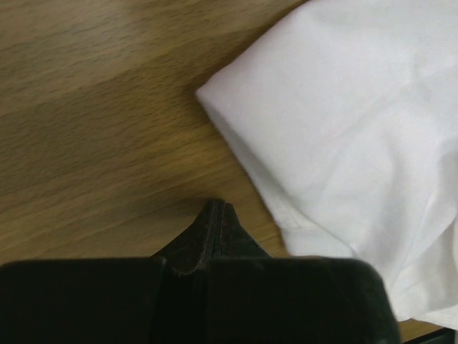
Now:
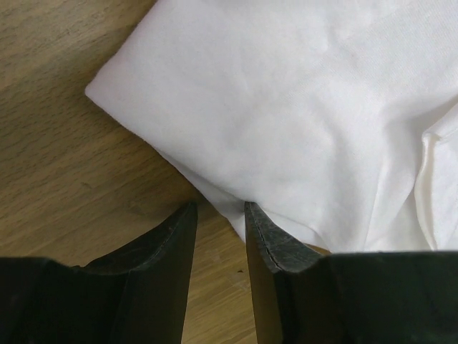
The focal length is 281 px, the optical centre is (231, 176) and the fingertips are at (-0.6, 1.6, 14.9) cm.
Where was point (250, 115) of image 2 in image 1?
[332, 135]
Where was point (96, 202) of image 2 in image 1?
[171, 190]
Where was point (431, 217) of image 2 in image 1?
out of view
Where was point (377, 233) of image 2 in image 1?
[411, 258]
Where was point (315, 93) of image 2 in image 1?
[388, 121]
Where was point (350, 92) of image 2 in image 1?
[417, 123]
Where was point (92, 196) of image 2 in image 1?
[170, 184]
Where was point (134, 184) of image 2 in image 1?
[210, 177]
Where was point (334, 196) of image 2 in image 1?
[381, 219]
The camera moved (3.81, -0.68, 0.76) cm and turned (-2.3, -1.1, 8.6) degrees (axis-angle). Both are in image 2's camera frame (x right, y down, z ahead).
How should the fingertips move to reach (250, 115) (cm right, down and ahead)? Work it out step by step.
Same point in image 1: (332, 135)
Lens distortion: small
With the camera's turn undone = (332, 135) rotated by (2.3, 1.1, -8.6) degrees = (331, 108)
Shift in x = 331 - 250 = 81 px
Pixels from centre = 331 - 231 = 100 px
Depth = (focal length × move right - pixels from centre × move ahead) / shift = (281 × 3.81 - 100 × 0.76) / 81 = (1070.61 - 76) / 81 = 994.61 / 81 = 12.3 cm
Right of the camera = (x - centre x) × depth / focal length = (250 - 231) × 12.3 / 281 = 0.8 cm
Down from the camera = (y - centre y) × depth / focal length = (115 - 176) × 12.3 / 281 = -2.7 cm
From the fingertips = (right, down, depth) - fingertips = (0.8, -2.7, 12.3) - (-0.6, 1.6, 14.9) = (1.4, -4.3, -2.6) cm
If I closed now, would that point be between the fingertips? no
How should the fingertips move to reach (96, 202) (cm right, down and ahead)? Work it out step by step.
Same point in image 1: (171, 190)
Lens distortion: small
With the camera's turn undone = (171, 190) rotated by (2.3, 1.1, -8.6) degrees = (179, 187)
Shift in x = 179 - 96 = 83 px
Pixels from centre = 179 - 231 = -52 px
Depth = (focal length × move right - pixels from centre × move ahead) / shift = (281 × 3.81 - (-52) × 0.76) / 83 = (1070.61 - (-39.52)) / 83 = 1110.13 / 83 = 13.4 cm
Right of the camera = (x - centre x) × depth / focal length = (96 - 231) × 13.4 / 281 = -6.4 cm
Down from the camera = (y - centre y) × depth / focal length = (202 - 176) × 13.4 / 281 = 1.2 cm
From the fingertips = (right, down, depth) - fingertips = (-6.4, 1.2, 13.4) - (-0.6, 1.6, 14.9) = (-5.8, -0.4, -1.5) cm
If I closed now, would that point be between the fingertips? no
